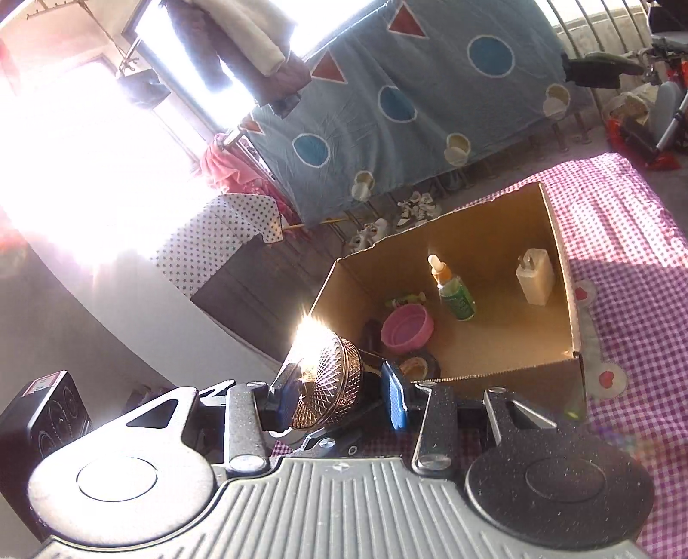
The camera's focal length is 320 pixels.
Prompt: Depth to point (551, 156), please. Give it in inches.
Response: 46.1 inches.

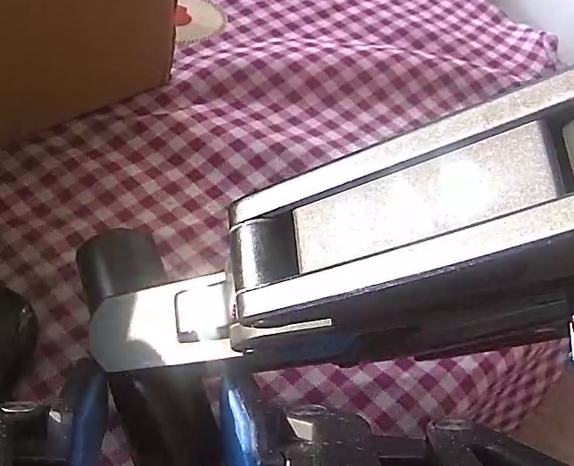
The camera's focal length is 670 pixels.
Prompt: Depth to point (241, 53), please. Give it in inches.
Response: 9.4 inches.

